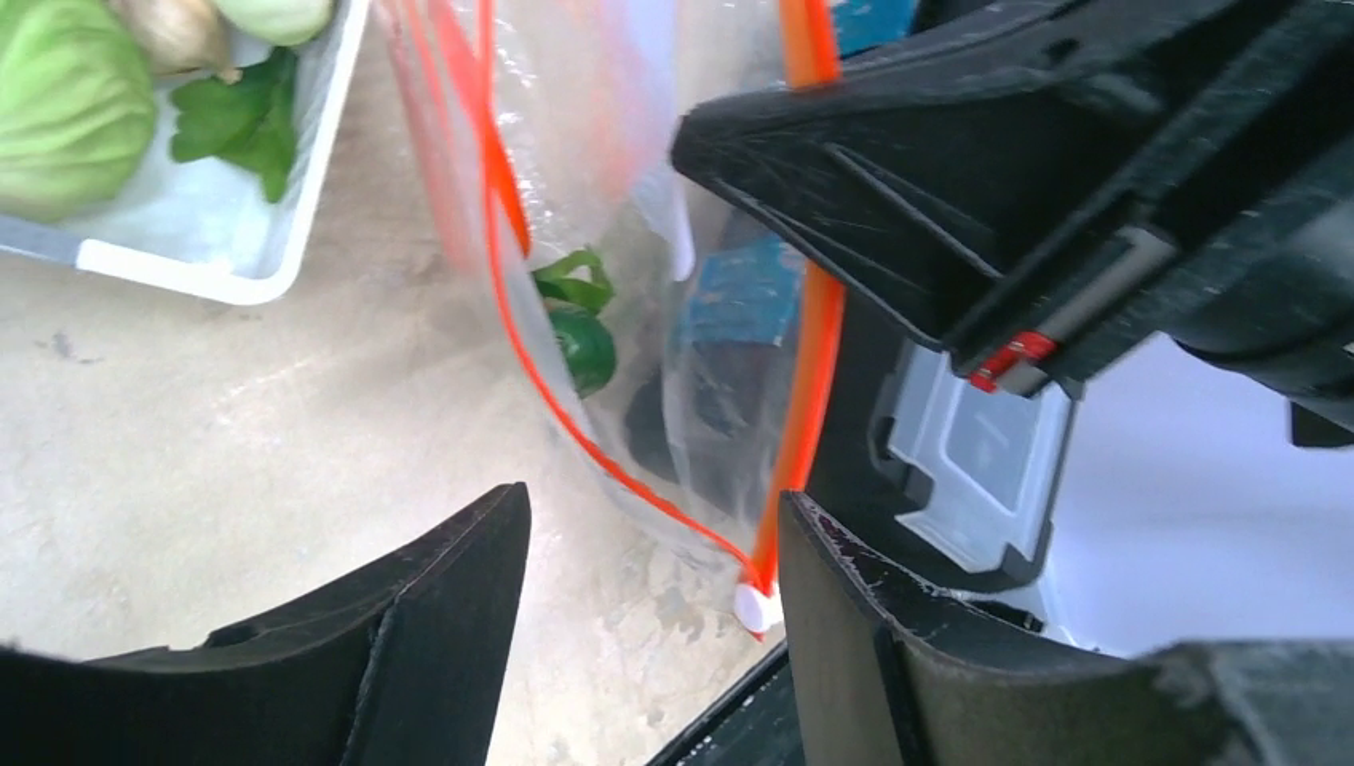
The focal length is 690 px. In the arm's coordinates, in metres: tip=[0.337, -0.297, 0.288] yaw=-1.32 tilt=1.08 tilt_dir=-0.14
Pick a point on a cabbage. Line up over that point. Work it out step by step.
Cabbage: pixel (64, 96)
Going straight down, the gripper lands at: (375, 475)
Gap right in the image ~ -0.127 m
Gap up in the image ~ 0.133 m
Image right, in the arm's axes = (cos(yaw), sin(yaw)) = (cos(-1.32), sin(-1.32)) = (0.248, -0.969)
Image up, in the arm's axes = (-sin(yaw), cos(yaw)) = (0.969, 0.248)
Move = gap right * image right + gap up * image up = -0.127 * (0.248, -0.969) + 0.133 * (0.969, 0.248) = (0.097, 0.156) m
Goal = tip + move = (0.337, -0.297) + (0.097, 0.156) = (0.434, -0.141) m
Distance to move = sqrt(0.097**2 + 0.156**2) = 0.184 m
Lined up to begin with (within 0.02 m)? 0.184 >= 0.02, so no
